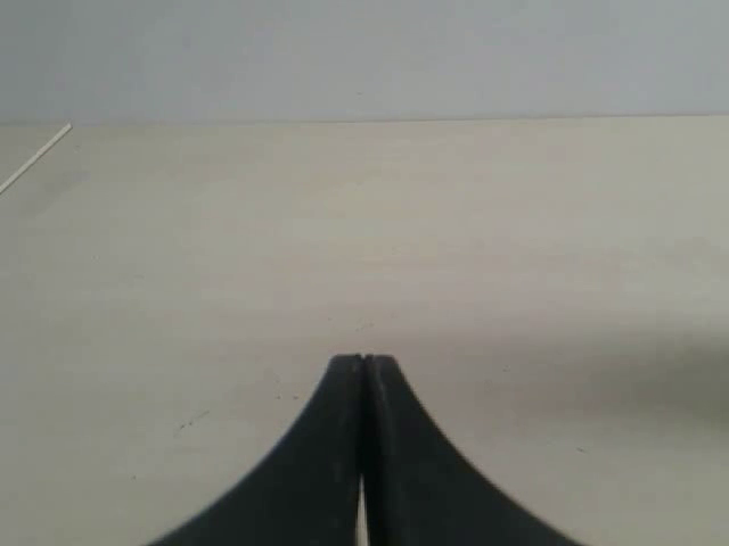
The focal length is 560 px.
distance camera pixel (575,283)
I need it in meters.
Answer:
0.409 m.
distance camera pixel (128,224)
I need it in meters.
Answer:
0.487 m.
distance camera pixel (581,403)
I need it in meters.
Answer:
0.323 m.
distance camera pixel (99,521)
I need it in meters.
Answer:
0.274 m.
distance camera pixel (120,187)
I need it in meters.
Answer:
0.540 m.
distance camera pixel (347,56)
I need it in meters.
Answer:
0.605 m.
